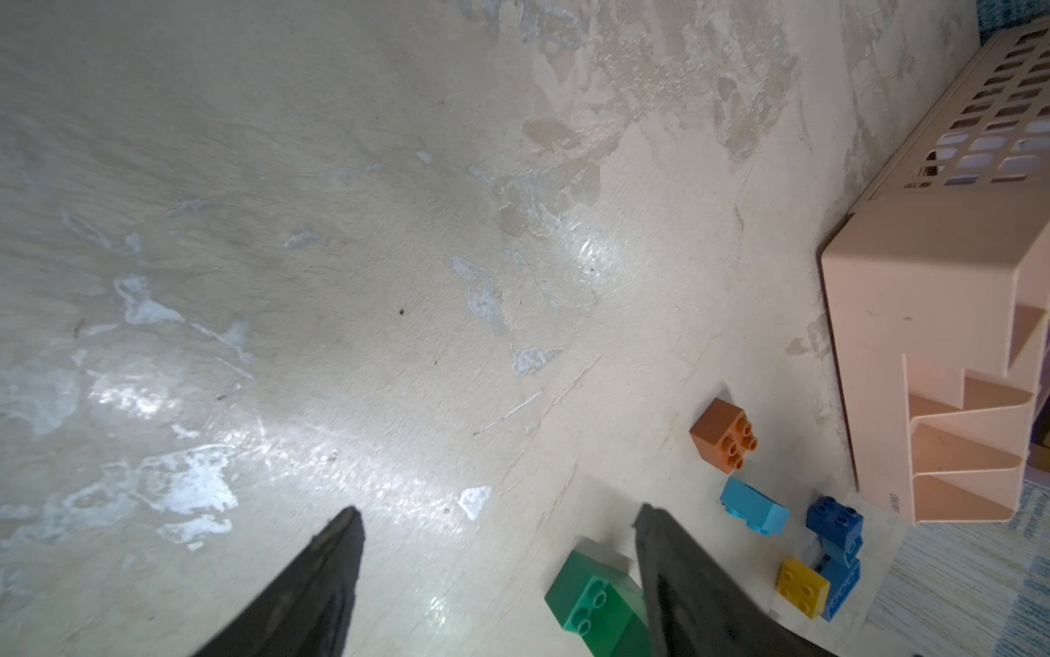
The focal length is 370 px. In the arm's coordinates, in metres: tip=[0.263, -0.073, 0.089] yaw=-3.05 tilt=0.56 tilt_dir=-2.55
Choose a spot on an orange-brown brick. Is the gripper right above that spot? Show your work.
Orange-brown brick: at (723, 436)
Where the gripper would land: (428, 414)
Gap right in the picture ≈ 0.180 m
Gap up in the picture ≈ -0.048 m
Picture right, in the arm's axes = (cos(yaw), sin(yaw)) = (cos(-3.05), sin(-3.05)) = (-0.996, -0.091)
Picture up, in the arm's axes = (-sin(yaw), cos(yaw)) = (0.091, -0.996)
Move = gap right · picture right + gap up · picture up = 0.180 · (-0.996, -0.091) + (-0.048) · (0.091, -0.996) = (-0.184, 0.031) m
Target = tip + move = (0.263, -0.073) + (-0.184, 0.031) = (0.079, -0.042) m
Distance to move = √((-0.184)² + 0.031²) = 0.187 m
Lined up (within 0.02 m)? 0.187 ≥ 0.02, so no
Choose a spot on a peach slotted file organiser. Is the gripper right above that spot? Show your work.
Peach slotted file organiser: at (935, 263)
Where the gripper would land: (428, 414)
Gap right in the picture ≈ 0.290 m
Gap up in the picture ≈ 0.053 m
Picture right, in the arm's axes = (cos(yaw), sin(yaw)) = (cos(-3.05), sin(-3.05)) = (-0.996, -0.091)
Picture up, in the arm's axes = (-sin(yaw), cos(yaw)) = (0.091, -0.996)
Move = gap right · picture right + gap up · picture up = 0.290 · (-0.996, -0.091) + 0.053 · (0.091, -0.996) = (-0.284, -0.079) m
Target = tip + move = (0.263, -0.073) + (-0.284, -0.079) = (-0.021, -0.152) m
Distance to move = √((-0.284)² + (-0.079)²) = 0.295 m
Lined up (within 0.02 m)? 0.295 ≥ 0.02, so no
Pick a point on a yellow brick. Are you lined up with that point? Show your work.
Yellow brick: at (804, 587)
Where the gripper would land: (428, 414)
Gap right in the picture ≈ 0.334 m
Gap up in the picture ≈ -0.229 m
Picture right, in the arm's axes = (cos(yaw), sin(yaw)) = (cos(-3.05), sin(-3.05)) = (-0.996, -0.091)
Picture up, in the arm's axes = (-sin(yaw), cos(yaw)) = (0.091, -0.996)
Move = gap right · picture right + gap up · picture up = 0.334 · (-0.996, -0.091) + (-0.229) · (0.091, -0.996) = (-0.354, 0.198) m
Target = tip + move = (0.263, -0.073) + (-0.354, 0.198) = (-0.091, 0.125) m
Distance to move = √((-0.354)² + 0.198²) = 0.406 m
Lined up (within 0.02 m)? 0.406 ≥ 0.02, so no
